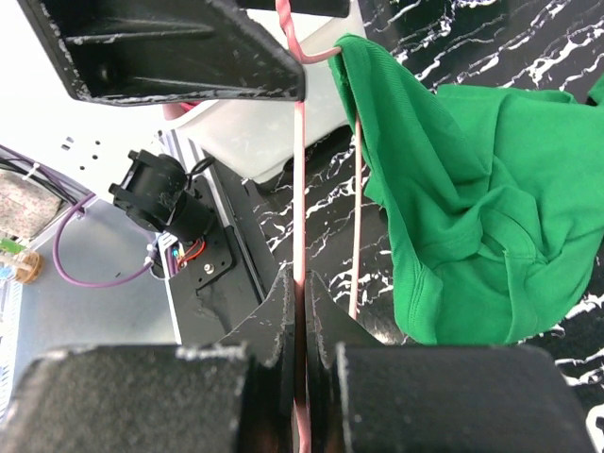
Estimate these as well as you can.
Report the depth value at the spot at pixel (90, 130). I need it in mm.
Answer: Around 415 millimeters.
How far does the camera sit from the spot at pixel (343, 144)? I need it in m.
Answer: Around 0.511 meters.
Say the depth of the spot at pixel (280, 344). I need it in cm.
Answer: Around 7.5 centimeters.
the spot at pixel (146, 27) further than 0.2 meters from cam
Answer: Nope.
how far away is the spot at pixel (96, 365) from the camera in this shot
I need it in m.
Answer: Around 0.033 meters.
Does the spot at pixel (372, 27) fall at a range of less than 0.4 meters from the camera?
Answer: Nope.
